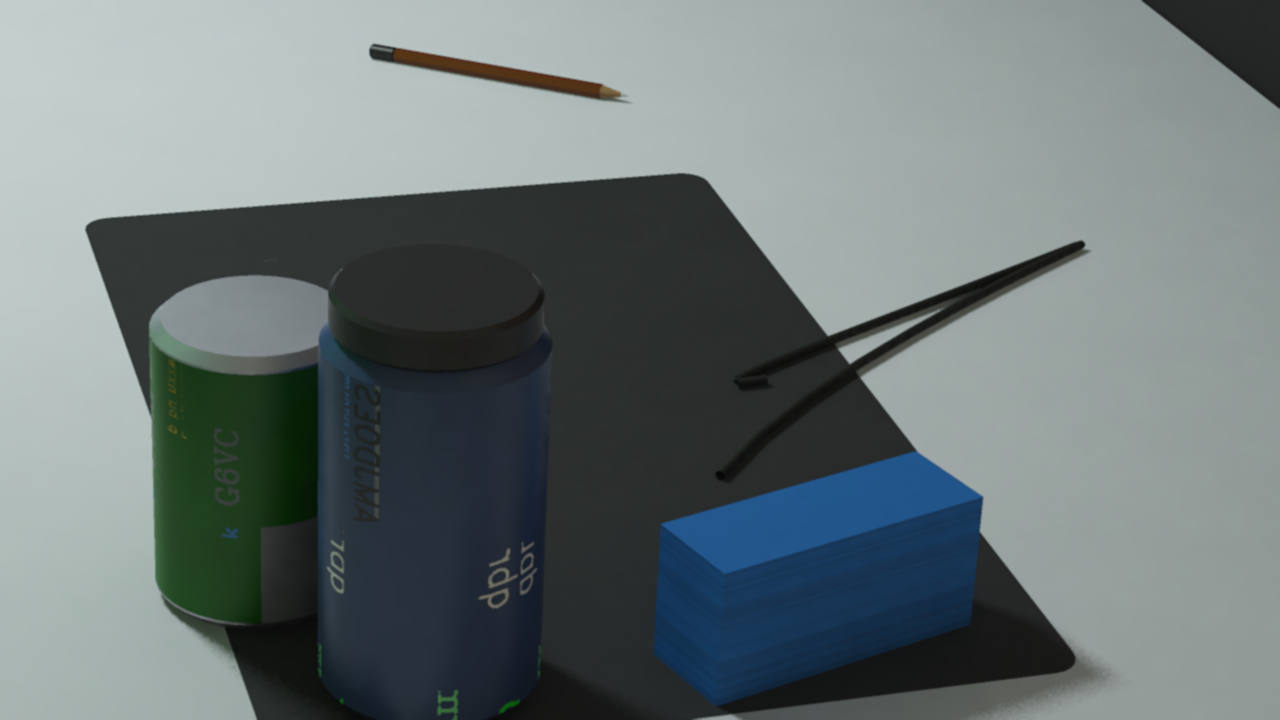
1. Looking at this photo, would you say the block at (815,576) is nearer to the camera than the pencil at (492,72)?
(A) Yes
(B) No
A
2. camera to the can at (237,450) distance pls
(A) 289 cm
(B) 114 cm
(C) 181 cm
B
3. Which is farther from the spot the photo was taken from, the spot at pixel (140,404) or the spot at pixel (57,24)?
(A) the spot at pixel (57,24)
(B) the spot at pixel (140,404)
A
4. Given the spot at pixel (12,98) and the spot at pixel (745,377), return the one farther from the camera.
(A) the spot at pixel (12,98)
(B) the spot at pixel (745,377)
A
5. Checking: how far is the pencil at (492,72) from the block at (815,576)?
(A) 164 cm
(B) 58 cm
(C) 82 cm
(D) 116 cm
B
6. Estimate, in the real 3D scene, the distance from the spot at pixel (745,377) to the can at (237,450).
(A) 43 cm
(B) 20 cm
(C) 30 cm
C
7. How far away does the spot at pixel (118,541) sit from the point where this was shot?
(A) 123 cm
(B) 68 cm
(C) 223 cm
A
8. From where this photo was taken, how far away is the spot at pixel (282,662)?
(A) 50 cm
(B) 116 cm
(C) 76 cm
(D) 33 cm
B
